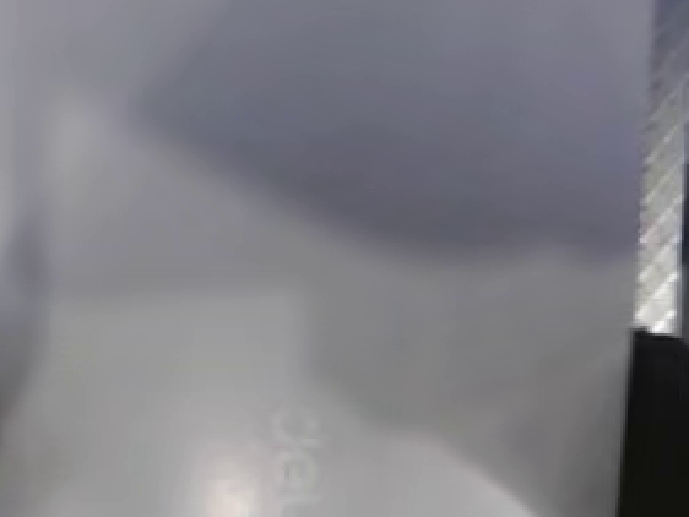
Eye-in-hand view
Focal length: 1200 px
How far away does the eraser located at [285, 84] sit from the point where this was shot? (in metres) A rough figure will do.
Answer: 0.10 m
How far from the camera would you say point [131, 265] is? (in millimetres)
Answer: 102 mm
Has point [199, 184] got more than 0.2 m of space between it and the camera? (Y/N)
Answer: N
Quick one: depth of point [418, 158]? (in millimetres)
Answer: 100 mm
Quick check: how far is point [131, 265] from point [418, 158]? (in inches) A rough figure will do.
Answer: 1 in
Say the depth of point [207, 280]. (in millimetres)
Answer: 103 mm
